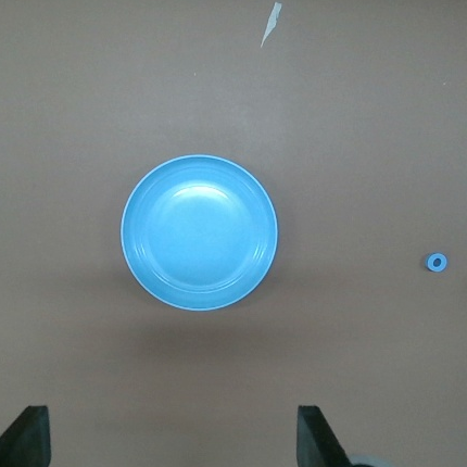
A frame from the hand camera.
How much space is there between your fingertips and the blue plate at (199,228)? Tell me briefly. approx 39.6 centimeters
